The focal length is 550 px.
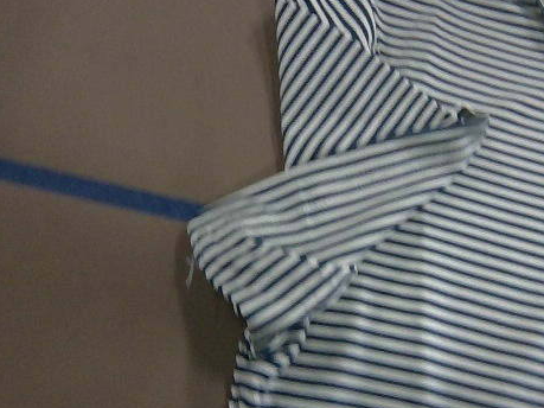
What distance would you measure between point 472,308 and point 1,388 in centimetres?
20.9

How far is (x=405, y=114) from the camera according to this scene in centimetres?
27.4

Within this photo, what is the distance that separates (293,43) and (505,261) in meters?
0.156

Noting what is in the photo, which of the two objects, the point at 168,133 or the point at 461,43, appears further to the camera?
the point at 461,43

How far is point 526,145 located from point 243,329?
18.1 centimetres

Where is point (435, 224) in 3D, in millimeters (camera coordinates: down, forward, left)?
(10, 271, -81)

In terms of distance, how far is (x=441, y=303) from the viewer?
0.853ft

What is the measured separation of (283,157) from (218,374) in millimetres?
106

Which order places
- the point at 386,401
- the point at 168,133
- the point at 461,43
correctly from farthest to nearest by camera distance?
the point at 461,43 > the point at 168,133 > the point at 386,401

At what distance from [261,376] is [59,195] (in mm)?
122

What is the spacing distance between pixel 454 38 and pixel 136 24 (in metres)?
0.175

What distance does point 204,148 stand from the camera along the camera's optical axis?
0.271 metres

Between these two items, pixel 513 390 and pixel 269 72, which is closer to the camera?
pixel 513 390

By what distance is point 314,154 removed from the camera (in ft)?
0.882

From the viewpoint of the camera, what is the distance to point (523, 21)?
0.322 meters

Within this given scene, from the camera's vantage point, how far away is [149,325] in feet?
0.804

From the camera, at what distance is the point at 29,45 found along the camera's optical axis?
27.4cm

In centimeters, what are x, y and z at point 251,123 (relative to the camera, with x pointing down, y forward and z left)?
(-4.0, 27.8, 1.0)

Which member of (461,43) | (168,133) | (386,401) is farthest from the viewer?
(461,43)

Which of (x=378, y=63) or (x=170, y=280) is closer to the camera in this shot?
(x=170, y=280)

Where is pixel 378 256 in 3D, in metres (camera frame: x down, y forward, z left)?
(0.025, 0.263, -0.051)

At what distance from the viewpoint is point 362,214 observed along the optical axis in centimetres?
26.2

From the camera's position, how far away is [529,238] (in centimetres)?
27.7
